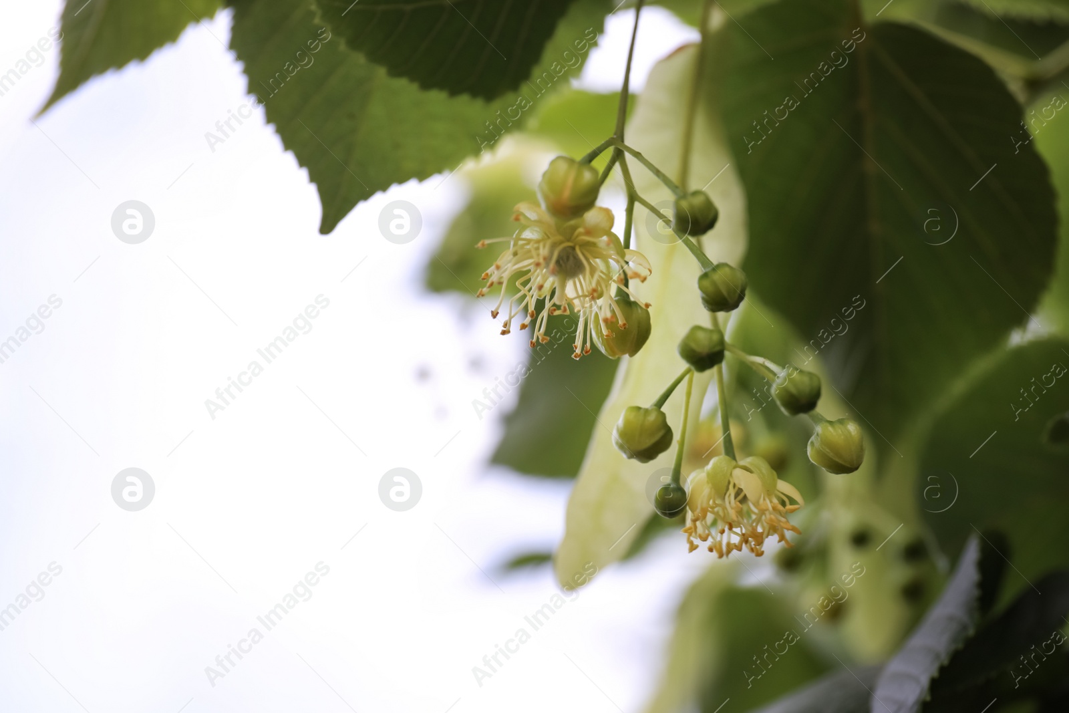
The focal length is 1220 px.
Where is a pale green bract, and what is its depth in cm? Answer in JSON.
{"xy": [671, 315], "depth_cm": 14.3}
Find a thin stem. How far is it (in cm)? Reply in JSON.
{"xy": [682, 431], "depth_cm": 12.7}
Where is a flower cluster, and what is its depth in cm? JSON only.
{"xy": [566, 274], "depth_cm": 12.4}
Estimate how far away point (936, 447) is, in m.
0.190
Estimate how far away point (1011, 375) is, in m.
0.186
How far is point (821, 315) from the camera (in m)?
0.178
